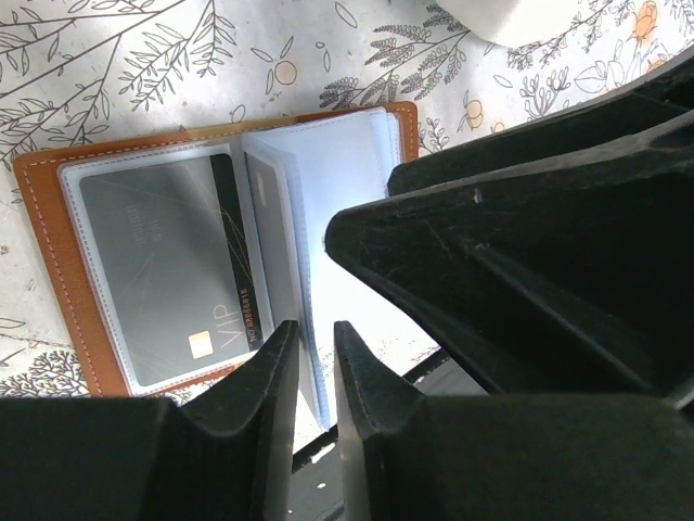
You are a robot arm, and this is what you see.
- Need to know the nearer one: the surface at column 163, row 86 or the surface at column 303, row 102. Reply in plain English.
- Between the surface at column 163, row 86 and the surface at column 303, row 102, the one closer to the camera is the surface at column 163, row 86.
- Give the depth of the surface at column 248, row 84 relative to the camera. Reply in plain English.
- The surface at column 248, row 84 has a depth from the camera of 0.179 meters.
- Am I right that the surface at column 260, row 156 is closer to the camera than the surface at column 272, row 79, or not?
- Yes
- The surface at column 17, row 168 is how far from the camera? Reply in plain English.
- The surface at column 17, row 168 appears at a camera distance of 0.150 meters.
- Distance between the surface at column 272, row 79 and the surface at column 163, row 86 please
Reply in plain English.
- Taking depth into account, the surface at column 272, row 79 and the surface at column 163, row 86 are 0.042 meters apart.
